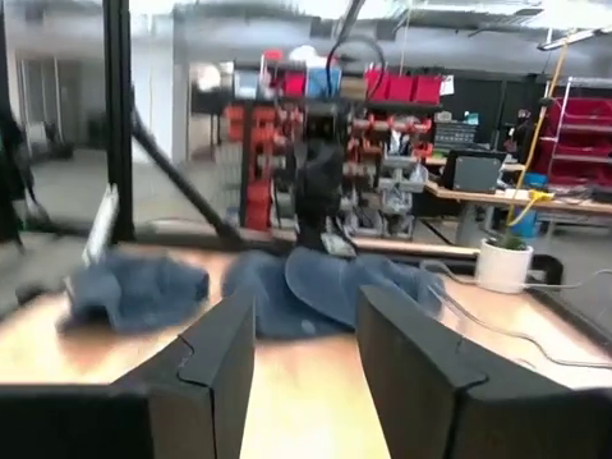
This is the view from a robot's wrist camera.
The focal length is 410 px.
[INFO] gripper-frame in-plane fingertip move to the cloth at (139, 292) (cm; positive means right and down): (-16.6, 19.9)
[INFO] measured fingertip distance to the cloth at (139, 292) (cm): 44.7
